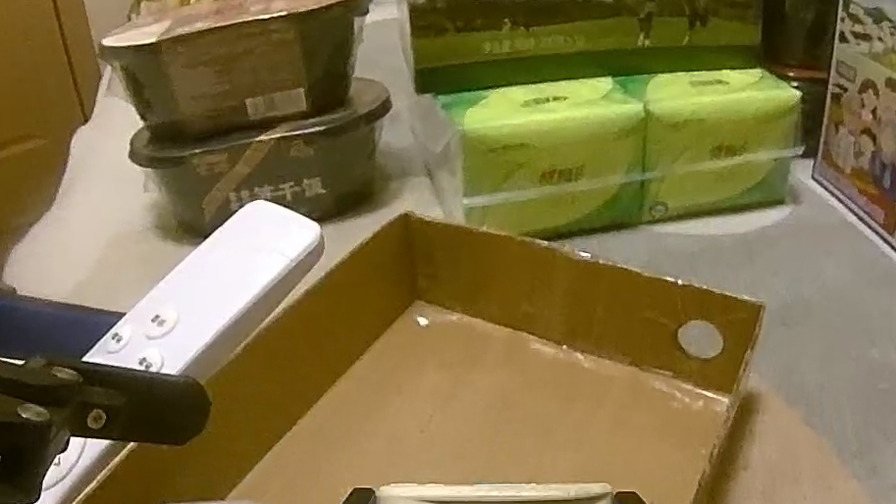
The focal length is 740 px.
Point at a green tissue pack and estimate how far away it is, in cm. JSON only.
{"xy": [575, 155], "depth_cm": 47.6}
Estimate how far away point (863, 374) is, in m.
0.393
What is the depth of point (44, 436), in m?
0.119
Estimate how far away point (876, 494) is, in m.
0.327
